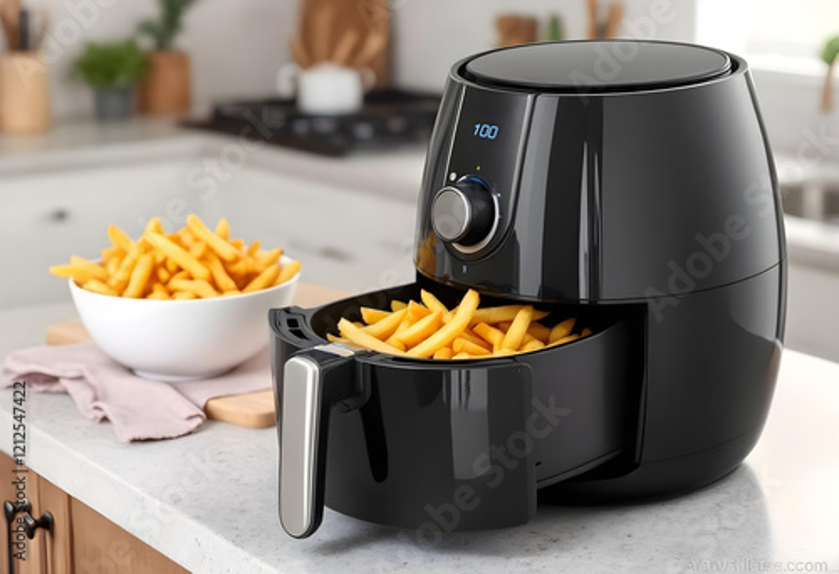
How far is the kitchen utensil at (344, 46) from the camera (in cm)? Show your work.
Edge pixels: (353, 29), (336, 63)
Physical span ≈ 6.6 cm
Span in pixels = √((353 − 336)² + (63 − 29)²) = 38 px
Focal length ≈ 2130 px
Depth = focal length × physical span ÷ span in pixels = 2130 × 6.6 ÷ 38 = 369.9 cm
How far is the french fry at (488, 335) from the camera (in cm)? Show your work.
Edge pixels: (474, 325), (501, 346)
Physical span ≈ 2.1 cm
Span in pixels = √((501 − 474)² + (346 − 325)²) = 34 px
Depth = focal length × physical span ÷ span in pixels = 2130 × 2.1 ÷ 34 = 131.6 cm
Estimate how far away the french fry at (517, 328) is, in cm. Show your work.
Edge pixels: (528, 305), (509, 350)
Physical span ≈ 3.0 cm
Span in pixels = √((528 − 509)² + (350 − 305)²) = 49 px
Depth = focal length × physical span ÷ span in pixels = 2130 × 3.0 ÷ 49 = 130.4 cm
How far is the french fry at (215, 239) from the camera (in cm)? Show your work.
Edge pixels: (186, 218), (235, 259)
Physical span ≈ 4.7 cm
Span in pixels = √((235 − 186)² + (259 − 218)²) = 64 px
Depth = focal length × physical span ÷ span in pixels = 2130 × 4.7 ÷ 64 = 156.4 cm
